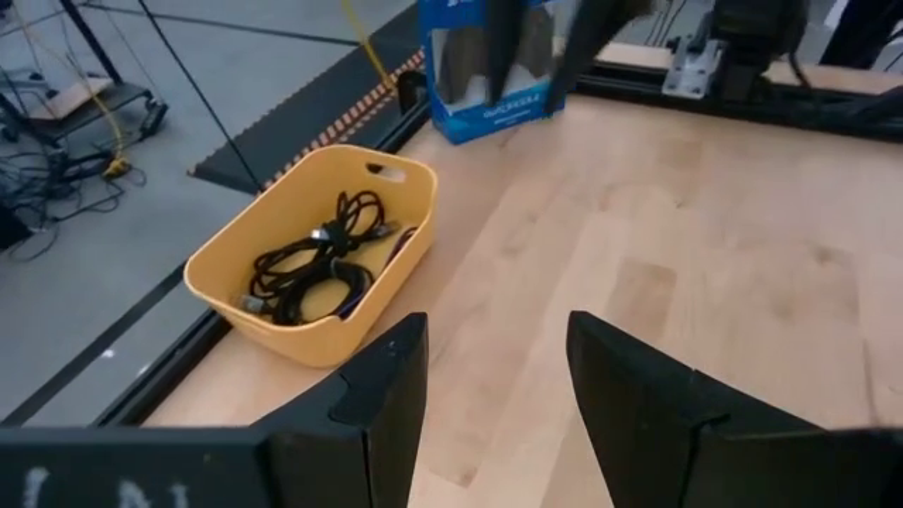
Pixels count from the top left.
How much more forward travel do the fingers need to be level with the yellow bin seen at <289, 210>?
Still 33.1 centimeters.
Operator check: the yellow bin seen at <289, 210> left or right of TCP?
Going by the photo, left.
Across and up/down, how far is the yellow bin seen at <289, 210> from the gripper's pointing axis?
Shift 17.0 centimeters to the left and 5.2 centimeters down.
